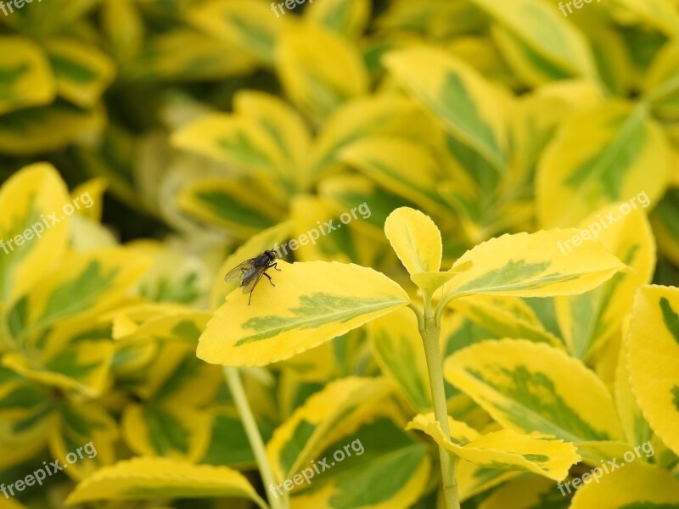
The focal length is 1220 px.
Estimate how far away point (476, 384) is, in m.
0.171
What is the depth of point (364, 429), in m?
0.194
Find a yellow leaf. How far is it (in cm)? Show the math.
Position in the image: (297, 311)
Edge pixels: (199, 345), (392, 281)
Span in the image = √((392 - 199)² + (345 - 281)²) = 203 px
Physical span ≈ 2.6 cm
Depth = focal length × physical span / span in the image = 1220 × 2.6 / 203 = 15.6 cm
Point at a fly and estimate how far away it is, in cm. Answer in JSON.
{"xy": [253, 271], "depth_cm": 16.6}
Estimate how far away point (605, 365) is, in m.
0.185
